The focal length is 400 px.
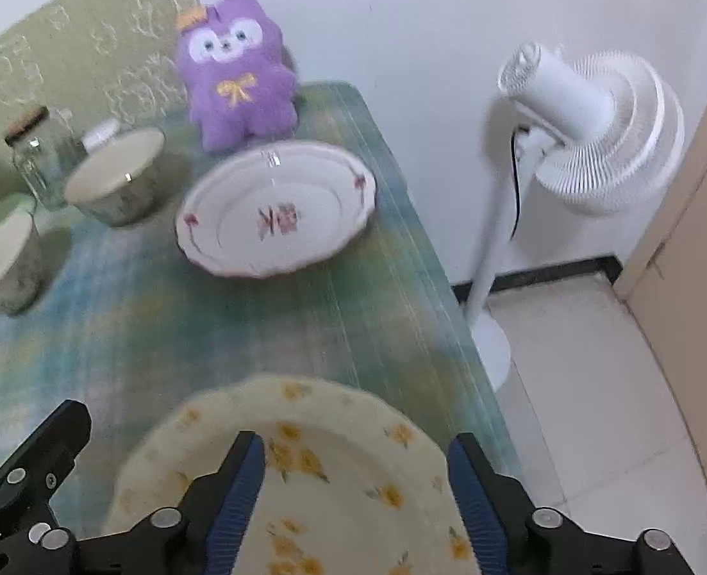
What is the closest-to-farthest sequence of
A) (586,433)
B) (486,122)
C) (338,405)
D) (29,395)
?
(338,405)
(29,395)
(486,122)
(586,433)

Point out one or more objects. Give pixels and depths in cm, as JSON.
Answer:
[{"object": "white standing fan", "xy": [589, 137], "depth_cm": 46.4}]

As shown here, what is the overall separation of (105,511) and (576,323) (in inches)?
48.44

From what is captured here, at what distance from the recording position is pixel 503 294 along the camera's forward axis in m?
1.161

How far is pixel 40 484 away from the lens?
8.0 centimetres

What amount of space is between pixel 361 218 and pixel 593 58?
1.727 feet

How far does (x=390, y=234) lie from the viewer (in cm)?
33.4

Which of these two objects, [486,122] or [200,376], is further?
[486,122]

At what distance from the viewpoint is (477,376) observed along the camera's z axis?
24.9 centimetres

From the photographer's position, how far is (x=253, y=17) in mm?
403

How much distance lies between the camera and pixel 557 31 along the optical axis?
1.697 ft

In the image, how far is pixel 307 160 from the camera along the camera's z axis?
0.375m

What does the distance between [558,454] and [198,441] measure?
3.153 feet

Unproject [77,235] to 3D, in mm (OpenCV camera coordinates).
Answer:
(-330, -74, 391)

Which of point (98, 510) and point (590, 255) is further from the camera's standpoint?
point (590, 255)

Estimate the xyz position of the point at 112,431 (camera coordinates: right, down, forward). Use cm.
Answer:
(-18.2, 10.2, 24.2)

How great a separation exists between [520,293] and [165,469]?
45.67 inches

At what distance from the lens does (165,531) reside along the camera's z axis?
0.209 ft
